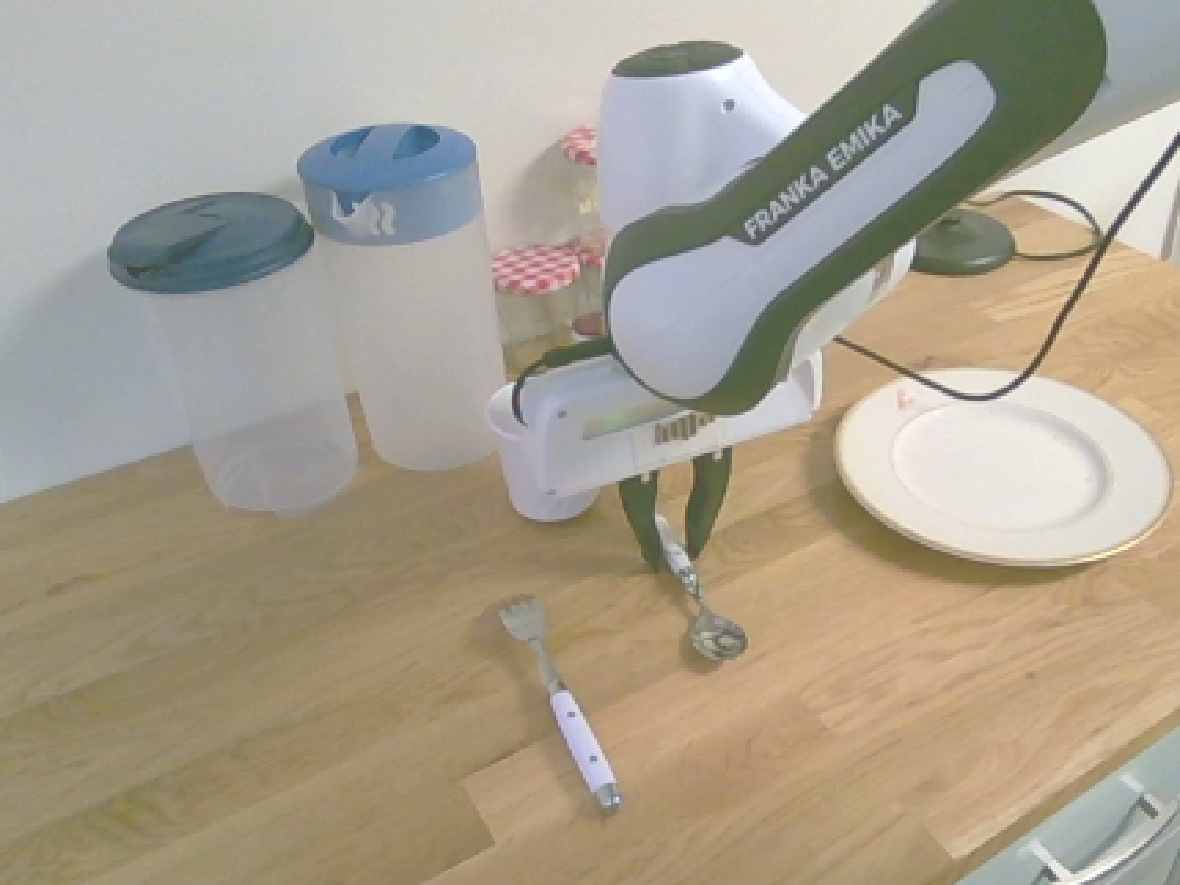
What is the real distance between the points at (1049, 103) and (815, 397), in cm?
36.1
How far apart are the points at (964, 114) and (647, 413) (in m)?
0.324
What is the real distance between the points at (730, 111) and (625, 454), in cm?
22.4
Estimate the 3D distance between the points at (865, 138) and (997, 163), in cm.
4.9
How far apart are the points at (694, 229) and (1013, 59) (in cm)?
14.7
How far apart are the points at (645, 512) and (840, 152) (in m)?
0.357
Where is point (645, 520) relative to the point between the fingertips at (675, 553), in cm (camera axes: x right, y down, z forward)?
-1.8, -2.6, -4.9
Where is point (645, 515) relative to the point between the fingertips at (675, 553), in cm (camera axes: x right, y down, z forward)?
-1.8, -2.9, -5.2
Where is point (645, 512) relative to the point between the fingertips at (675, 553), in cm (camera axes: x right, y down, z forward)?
-1.8, -3.1, -5.3
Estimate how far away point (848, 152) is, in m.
0.403
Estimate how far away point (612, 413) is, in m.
0.649
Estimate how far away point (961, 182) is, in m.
0.391
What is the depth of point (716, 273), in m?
0.453
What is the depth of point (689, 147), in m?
0.543
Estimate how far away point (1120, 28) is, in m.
0.358
